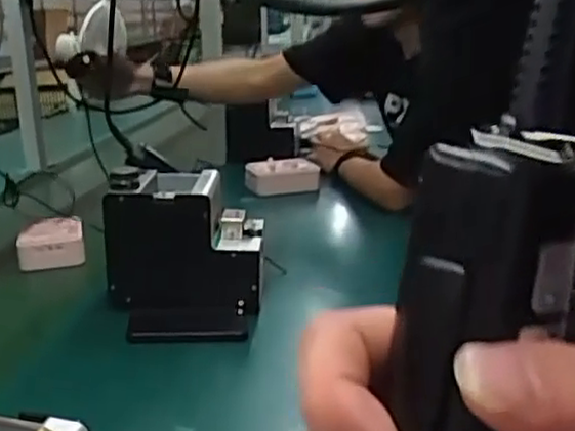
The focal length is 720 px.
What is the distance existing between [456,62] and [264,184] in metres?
0.387

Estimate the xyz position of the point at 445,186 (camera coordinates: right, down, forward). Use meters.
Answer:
(0.037, -0.007, 0.179)

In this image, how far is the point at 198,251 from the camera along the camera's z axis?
2.696 feet

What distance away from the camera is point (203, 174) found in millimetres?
907

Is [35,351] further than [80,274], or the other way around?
[80,274]

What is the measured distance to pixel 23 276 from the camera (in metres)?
0.983

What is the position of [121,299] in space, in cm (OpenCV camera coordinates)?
(-19.5, 9.9, 82.9)

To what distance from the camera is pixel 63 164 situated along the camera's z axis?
1.722m

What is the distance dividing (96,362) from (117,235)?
0.163 meters

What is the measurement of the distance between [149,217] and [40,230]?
0.306 m

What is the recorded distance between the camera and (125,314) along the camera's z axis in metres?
0.839

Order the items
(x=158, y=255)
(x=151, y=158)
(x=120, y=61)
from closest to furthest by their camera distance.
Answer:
(x=158, y=255)
(x=151, y=158)
(x=120, y=61)

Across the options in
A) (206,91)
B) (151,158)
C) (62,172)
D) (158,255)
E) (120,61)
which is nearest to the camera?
(158,255)

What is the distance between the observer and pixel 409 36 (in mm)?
1327

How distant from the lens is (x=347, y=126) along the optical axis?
2.037 metres

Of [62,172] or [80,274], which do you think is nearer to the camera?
[80,274]

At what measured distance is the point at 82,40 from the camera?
279.9 cm

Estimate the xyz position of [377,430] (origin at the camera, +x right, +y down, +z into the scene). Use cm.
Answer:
(2.2, 5.4, 18.3)

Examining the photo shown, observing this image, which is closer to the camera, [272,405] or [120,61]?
[272,405]

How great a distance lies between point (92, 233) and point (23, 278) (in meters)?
0.124

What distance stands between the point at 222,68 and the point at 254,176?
21.3cm

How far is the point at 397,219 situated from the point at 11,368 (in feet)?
2.148

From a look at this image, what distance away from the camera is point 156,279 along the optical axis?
0.822m
